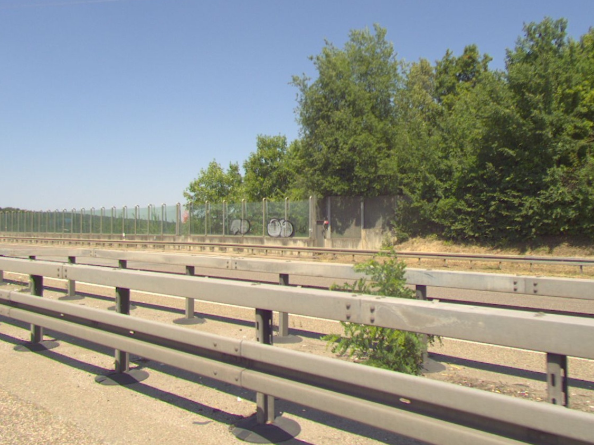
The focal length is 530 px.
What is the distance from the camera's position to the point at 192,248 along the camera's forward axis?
37577 mm

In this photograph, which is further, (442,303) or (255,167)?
(255,167)

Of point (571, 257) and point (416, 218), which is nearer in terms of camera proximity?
point (571, 257)

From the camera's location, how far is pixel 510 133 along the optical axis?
83.2 ft

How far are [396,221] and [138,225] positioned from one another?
24.1 m

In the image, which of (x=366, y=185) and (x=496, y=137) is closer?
(x=496, y=137)

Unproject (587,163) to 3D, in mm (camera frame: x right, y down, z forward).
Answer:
(13364, -2658, 24115)

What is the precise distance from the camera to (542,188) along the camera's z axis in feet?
83.2

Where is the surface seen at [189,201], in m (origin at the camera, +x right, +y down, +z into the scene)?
(-8.94, -1.68, 43.99)

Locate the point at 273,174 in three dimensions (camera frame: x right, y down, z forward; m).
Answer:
(-1.63, -3.32, 37.20)

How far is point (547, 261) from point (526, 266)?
3.03 m

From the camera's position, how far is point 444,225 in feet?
95.0

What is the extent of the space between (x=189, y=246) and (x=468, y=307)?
2926cm

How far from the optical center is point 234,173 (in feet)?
163

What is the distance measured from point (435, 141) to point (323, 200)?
26.0 ft

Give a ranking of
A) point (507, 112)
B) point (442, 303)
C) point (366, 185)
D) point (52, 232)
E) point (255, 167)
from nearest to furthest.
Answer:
1. point (442, 303)
2. point (507, 112)
3. point (366, 185)
4. point (255, 167)
5. point (52, 232)

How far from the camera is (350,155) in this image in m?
31.0

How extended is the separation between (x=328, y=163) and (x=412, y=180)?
499 cm

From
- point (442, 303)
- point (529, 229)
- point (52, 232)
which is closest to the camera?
point (442, 303)

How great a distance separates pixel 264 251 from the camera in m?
32.8

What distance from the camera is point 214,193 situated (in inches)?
1709

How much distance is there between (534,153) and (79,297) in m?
21.7

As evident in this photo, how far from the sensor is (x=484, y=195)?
26821 mm
